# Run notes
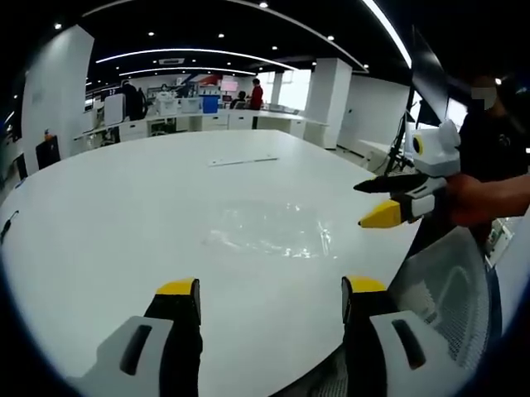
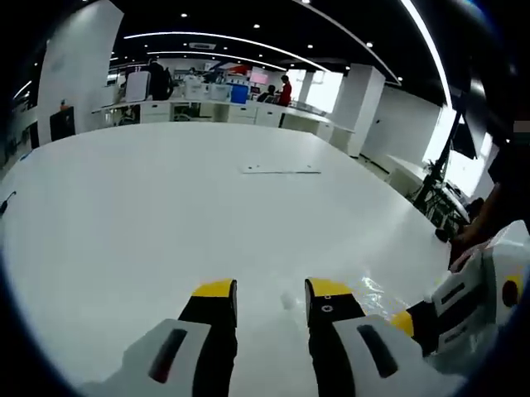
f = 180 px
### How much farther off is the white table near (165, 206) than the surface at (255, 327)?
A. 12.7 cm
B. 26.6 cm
A

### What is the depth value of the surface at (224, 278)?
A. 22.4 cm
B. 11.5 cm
A

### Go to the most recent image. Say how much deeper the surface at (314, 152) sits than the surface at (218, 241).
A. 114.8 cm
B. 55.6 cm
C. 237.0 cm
B

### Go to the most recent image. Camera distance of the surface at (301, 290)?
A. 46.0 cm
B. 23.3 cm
B

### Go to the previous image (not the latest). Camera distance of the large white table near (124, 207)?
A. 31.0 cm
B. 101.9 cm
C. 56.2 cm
A

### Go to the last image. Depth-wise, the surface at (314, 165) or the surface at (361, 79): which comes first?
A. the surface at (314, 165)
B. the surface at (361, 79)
A

